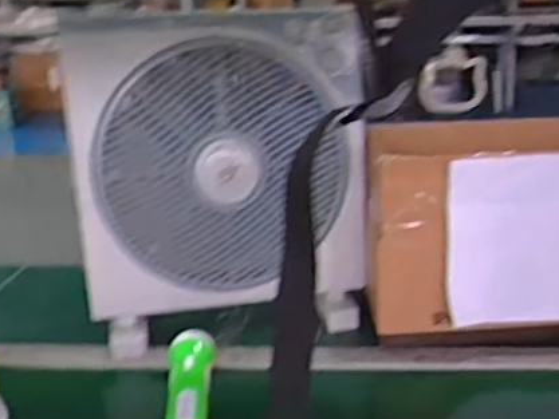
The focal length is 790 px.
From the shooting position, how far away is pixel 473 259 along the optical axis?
129.8 cm

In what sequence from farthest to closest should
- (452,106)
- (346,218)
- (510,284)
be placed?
(510,284) > (346,218) > (452,106)

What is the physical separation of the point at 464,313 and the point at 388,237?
443 mm

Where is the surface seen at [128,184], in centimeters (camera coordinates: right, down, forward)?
(-19.2, -3.2, 102.0)

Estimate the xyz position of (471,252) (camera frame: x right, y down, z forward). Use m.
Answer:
(0.323, 0.072, 1.299)

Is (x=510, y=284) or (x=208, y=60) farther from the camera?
(x=510, y=284)

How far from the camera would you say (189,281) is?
1.06 metres

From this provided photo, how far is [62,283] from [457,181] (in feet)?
2.24

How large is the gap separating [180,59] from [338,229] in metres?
0.32

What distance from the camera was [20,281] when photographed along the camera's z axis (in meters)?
1.37

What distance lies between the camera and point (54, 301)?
53.51 inches

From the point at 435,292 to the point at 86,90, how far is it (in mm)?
502

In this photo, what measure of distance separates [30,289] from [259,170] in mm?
548

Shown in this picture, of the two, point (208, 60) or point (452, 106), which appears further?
point (208, 60)

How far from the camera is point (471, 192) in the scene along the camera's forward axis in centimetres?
123.1

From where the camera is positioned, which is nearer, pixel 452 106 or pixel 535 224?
pixel 452 106

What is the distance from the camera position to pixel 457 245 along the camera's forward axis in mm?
1311

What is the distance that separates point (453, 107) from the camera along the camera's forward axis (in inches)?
17.78

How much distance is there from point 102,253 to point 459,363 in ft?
1.58

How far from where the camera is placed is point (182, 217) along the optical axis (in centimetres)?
104.0

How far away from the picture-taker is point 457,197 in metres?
1.26

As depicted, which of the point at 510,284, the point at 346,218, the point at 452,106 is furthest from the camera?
the point at 510,284

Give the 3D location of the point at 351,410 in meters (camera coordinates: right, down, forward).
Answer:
(0.099, 0.276, 1.065)
